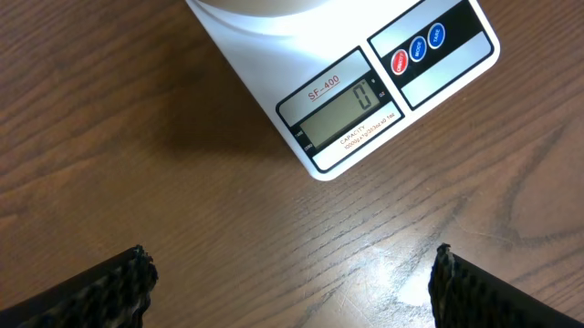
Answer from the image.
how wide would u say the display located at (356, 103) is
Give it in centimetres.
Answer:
1.9 centimetres or so.
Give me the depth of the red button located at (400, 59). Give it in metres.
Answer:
That's 0.191 metres.
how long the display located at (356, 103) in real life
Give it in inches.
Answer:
About 2.0 inches, I think.
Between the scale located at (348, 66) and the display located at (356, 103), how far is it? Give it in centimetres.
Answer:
That's roughly 2.4 centimetres.
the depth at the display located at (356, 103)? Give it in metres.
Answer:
0.193 metres or so.
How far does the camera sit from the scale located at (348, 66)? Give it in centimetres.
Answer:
Roughly 19.0 centimetres.
